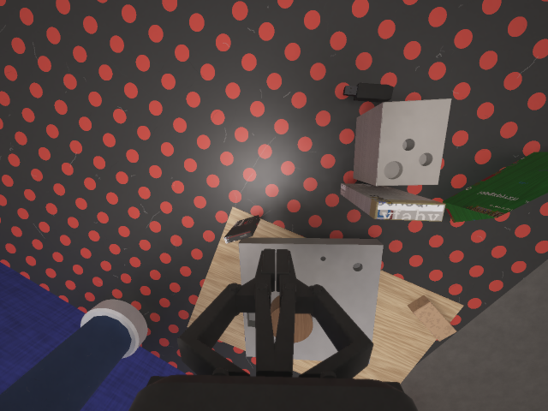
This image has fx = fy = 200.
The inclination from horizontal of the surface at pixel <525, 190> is 90°.
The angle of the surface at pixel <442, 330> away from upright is 90°.
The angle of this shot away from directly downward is 14°.
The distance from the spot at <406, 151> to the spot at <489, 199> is 11.0 cm.
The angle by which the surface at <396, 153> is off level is 0°.
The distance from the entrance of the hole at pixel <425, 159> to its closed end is 0.8 cm.
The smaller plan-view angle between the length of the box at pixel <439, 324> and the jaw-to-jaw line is 46°.
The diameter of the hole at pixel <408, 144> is 0.9 cm.
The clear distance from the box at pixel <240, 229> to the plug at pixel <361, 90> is 16.1 cm.
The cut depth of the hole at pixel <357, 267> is 0.8 cm.
